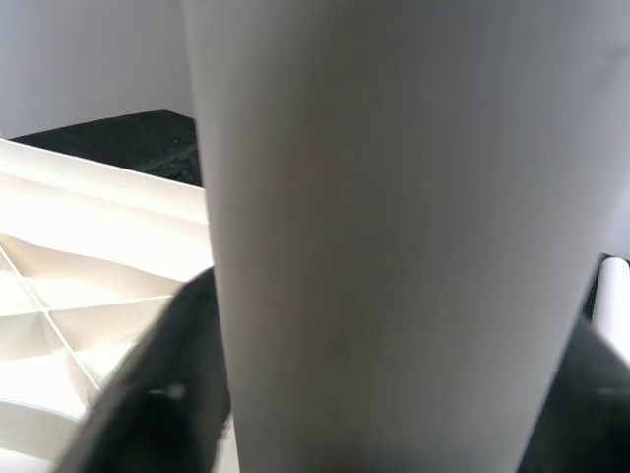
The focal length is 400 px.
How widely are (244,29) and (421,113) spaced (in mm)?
24

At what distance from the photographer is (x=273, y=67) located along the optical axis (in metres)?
0.048

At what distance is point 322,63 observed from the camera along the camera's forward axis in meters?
0.045

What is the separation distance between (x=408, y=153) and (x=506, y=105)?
0.012 meters

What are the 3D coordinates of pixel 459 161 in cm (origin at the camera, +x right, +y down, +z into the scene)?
(1.7, -0.8, 4.6)

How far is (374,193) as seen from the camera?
0.158 ft

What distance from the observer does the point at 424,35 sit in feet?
0.136

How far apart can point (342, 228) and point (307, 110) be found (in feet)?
0.050

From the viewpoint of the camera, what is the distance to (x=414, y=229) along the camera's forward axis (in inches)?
1.95

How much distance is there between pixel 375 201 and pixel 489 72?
1.9 centimetres

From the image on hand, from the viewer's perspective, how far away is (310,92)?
1.86 inches

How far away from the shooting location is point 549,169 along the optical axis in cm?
4.7

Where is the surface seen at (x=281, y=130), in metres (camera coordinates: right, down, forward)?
(-0.004, -0.013, 0.050)

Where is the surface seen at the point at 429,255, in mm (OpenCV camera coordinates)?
(15, 3, 51)

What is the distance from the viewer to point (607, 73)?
0.044 metres

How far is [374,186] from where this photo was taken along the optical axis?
0.157 ft

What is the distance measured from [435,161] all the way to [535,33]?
1.6 cm

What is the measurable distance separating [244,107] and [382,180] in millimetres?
20
